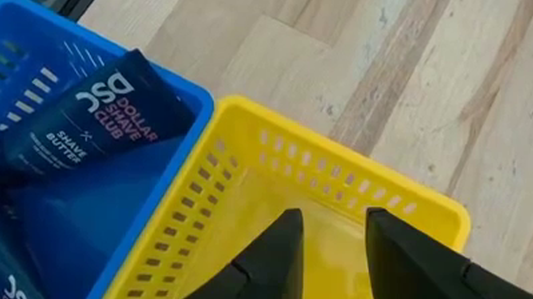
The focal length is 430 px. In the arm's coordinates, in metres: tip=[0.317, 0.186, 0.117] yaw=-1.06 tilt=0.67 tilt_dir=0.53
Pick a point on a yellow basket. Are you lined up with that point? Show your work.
Yellow basket: pixel (263, 168)
Going straight down, the gripper lands at: (316, 259)
Gap right in the image ≈ -0.027 m
Gap up in the image ≈ 0.045 m
Image right, in the arm's axes = (cos(yaw), sin(yaw)) = (cos(-1.06), sin(-1.06)) = (0.489, -0.872)
Image up, in the arm's axes = (-sin(yaw), cos(yaw)) = (0.872, 0.489)
Move = gap right × image right + gap up × image up = -0.027 × (0.489, -0.872) + 0.045 × (0.872, 0.489) = (0.026, 0.046) m
New position = tip + move = (0.317, 0.186) + (0.026, 0.046) = (0.343, 0.232) m
Length of the move = √(0.026² + 0.046²) = 0.053 m
Lined up (within 0.02 m)? 0.053 ≥ 0.02, so no
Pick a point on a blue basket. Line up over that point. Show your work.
Blue basket: pixel (26, 54)
Going straight down, the gripper lands at: (316, 259)
Gap right in the image ≈ -0.141 m
Gap up in the image ≈ 0.094 m
Image right, in the arm's axes = (cos(yaw), sin(yaw)) = (cos(-1.06), sin(-1.06)) = (0.489, -0.872)
Image up, in the arm's axes = (-sin(yaw), cos(yaw)) = (0.872, 0.489)
Move = gap right × image right + gap up × image up = -0.141 × (0.489, -0.872) + 0.094 × (0.872, 0.489) = (0.013, 0.169) m
New position = tip + move = (0.317, 0.186) + (0.013, 0.169) = (0.330, 0.355) m
Length of the move = √(0.013² + 0.169²) = 0.169 m
Lined up to begin with (within 0.02 m)? 0.169 ≥ 0.02, so no
